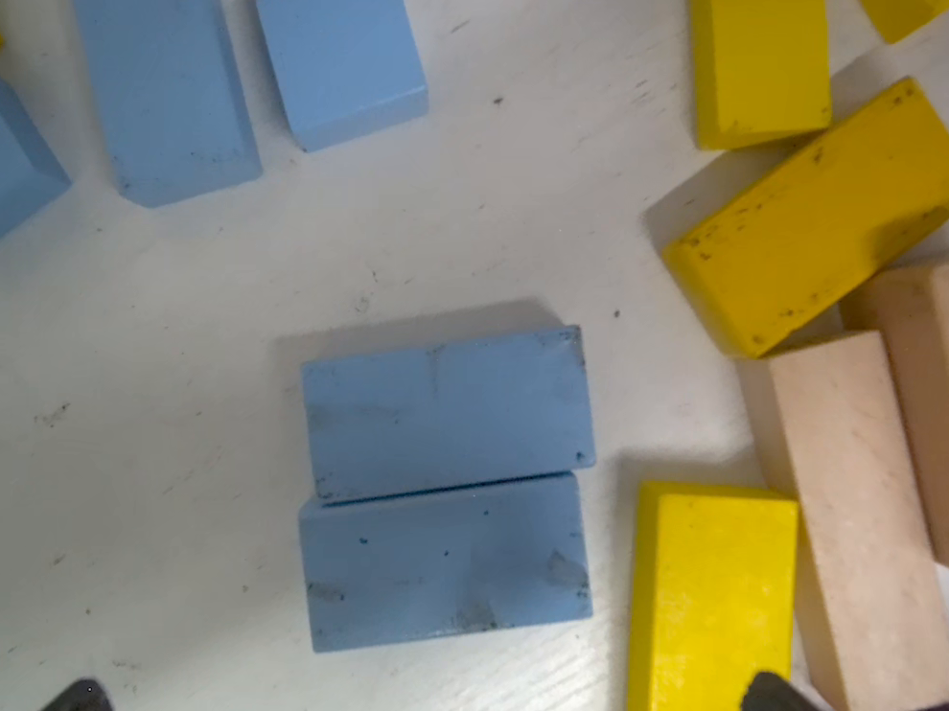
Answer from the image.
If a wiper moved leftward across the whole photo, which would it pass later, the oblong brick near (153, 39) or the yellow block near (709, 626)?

The oblong brick.

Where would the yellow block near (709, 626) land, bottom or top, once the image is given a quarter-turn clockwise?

Bottom.

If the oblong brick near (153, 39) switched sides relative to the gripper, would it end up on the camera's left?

No.

